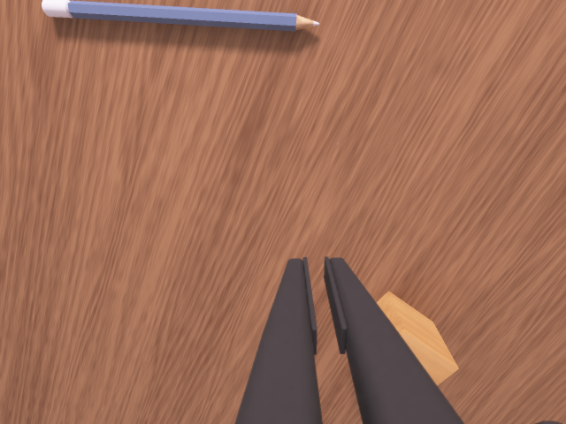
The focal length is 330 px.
Input: What planar move lines the claw up with the pencil, no forward motion, in cm?
Output: left 6.1 and up 8.4
Input: Right or left: which way to slide the gripper toward the spot at pixel x=108, y=125?
Output: left
Input: Give me the in-plane correction for aiming the gripper at the spot at pixel x=286, y=105. (Unit: cm)
Output: left 0.8 and up 4.2
Input: Relative to the gripper, how far over to the left or right is the spot at pixel x=370, y=263, in cm?
Output: right 4.6
Input: Up or down in the image to point at the spot at pixel x=108, y=125?
Output: up
Input: Would a 20 cm advance of the TCP along its approach vector fall short of the pencil? Answer yes or no.
Output: No
Input: How far must you still advance to be level with the spot at pixel x=108, y=125, in cm? Digits only.
Output: 10.1
